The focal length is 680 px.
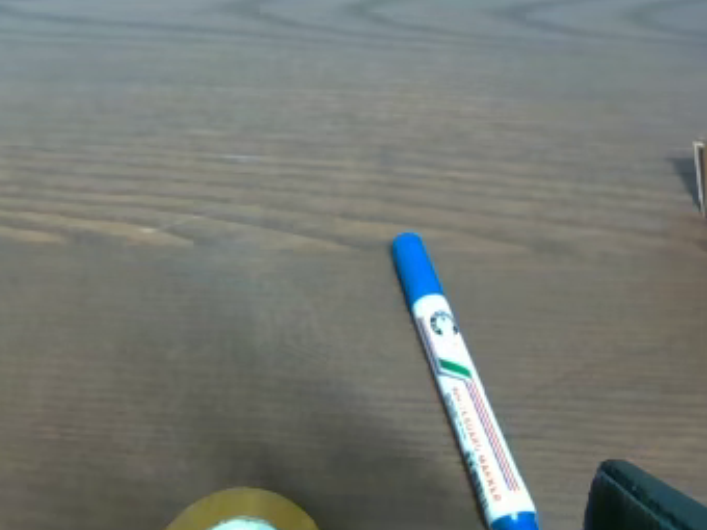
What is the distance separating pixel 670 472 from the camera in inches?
10.23

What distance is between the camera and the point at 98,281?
0.295 meters

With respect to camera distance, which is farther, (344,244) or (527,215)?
(527,215)

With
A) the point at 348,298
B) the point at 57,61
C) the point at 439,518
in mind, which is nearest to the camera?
the point at 439,518

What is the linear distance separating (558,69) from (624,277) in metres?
0.185

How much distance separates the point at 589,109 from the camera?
1.393ft

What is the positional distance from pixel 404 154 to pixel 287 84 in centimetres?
9.6

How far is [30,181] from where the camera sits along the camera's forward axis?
339 millimetres

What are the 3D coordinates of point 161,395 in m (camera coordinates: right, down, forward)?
(-0.076, 0.052, 0.259)

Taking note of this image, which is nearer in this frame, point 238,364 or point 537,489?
point 537,489

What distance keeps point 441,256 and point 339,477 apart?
124mm

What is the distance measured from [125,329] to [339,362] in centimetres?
9.2

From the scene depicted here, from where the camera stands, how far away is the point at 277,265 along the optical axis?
1.026 ft

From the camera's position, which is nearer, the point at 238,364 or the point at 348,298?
the point at 238,364

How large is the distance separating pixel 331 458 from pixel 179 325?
8.7 cm

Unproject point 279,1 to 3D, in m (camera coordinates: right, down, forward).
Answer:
(-0.056, -0.198, 0.499)

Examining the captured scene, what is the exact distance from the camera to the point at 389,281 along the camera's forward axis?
1.023 ft

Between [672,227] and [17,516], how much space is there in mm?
321

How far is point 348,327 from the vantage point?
29.2 centimetres

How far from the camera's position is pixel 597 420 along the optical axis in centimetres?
27.2

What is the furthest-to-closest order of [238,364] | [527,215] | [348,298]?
[527,215], [348,298], [238,364]

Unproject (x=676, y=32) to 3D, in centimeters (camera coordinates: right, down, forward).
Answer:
(22.5, -16.4, 50.4)

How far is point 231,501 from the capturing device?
21.6 cm
